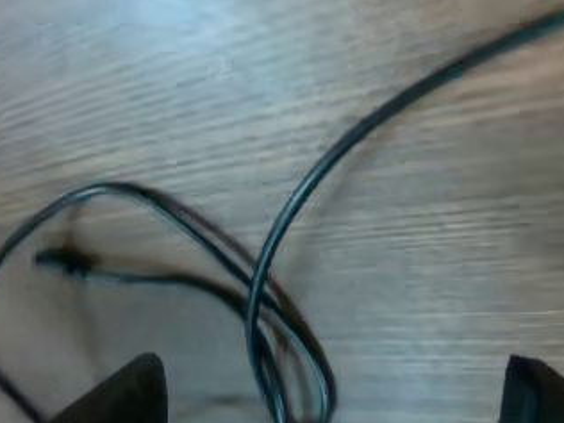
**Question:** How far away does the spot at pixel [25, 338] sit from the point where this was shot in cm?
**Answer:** About 24.8 cm

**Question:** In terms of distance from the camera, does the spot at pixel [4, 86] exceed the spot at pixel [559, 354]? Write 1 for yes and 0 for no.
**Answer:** 1

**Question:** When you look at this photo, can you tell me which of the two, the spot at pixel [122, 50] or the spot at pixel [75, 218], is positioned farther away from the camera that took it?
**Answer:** The spot at pixel [75, 218]

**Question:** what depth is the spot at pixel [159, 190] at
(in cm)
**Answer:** About 18.0 cm

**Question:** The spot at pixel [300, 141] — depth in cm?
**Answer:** About 15.0 cm

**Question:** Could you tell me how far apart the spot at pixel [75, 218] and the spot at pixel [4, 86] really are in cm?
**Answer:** About 4.8 cm

